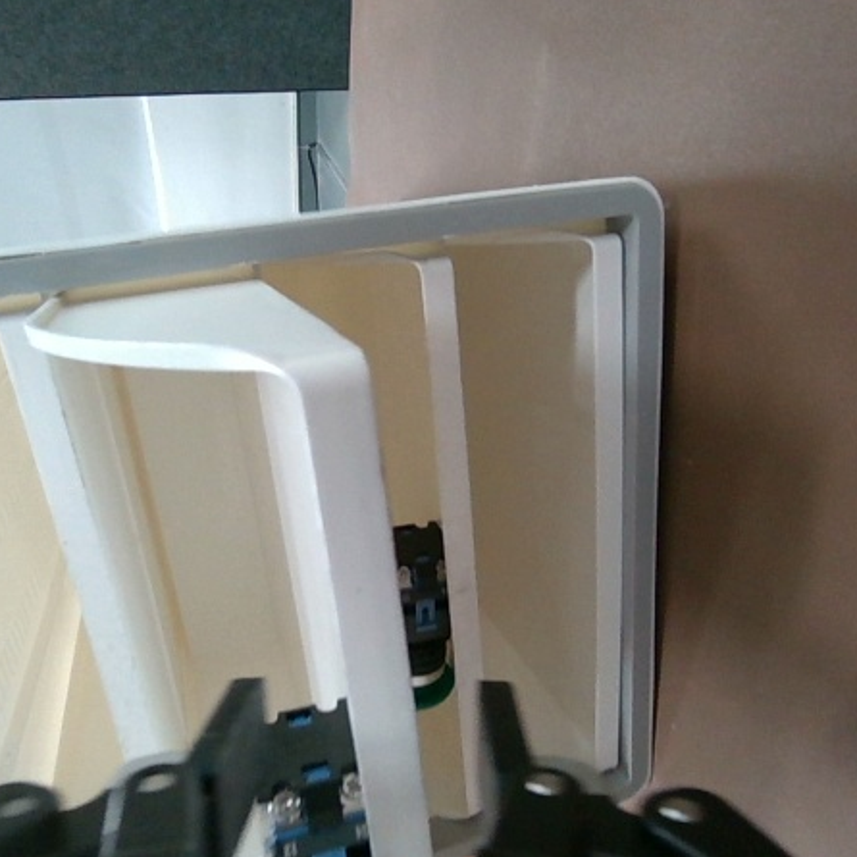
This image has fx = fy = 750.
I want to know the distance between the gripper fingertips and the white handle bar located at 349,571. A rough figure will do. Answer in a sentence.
The white handle bar located at 349,571 lies roughly 6 centimetres from the fingertips.
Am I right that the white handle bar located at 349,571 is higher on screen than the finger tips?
Yes.
